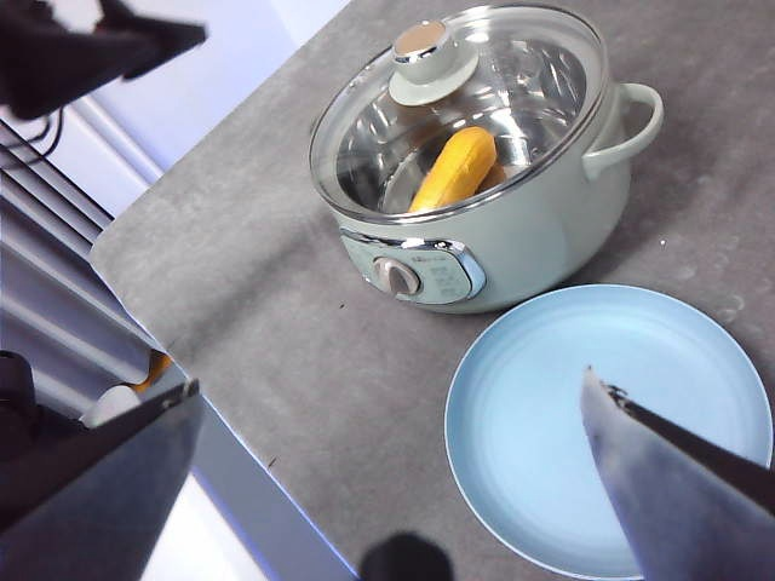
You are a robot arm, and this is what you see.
From the wrist camera's view, on which side of the gripper, left or right, could another object sit without sharing the corn's side?
left
Which side of the steamer do I nudge, right or left, so it ends up farther from the middle of the image?
left
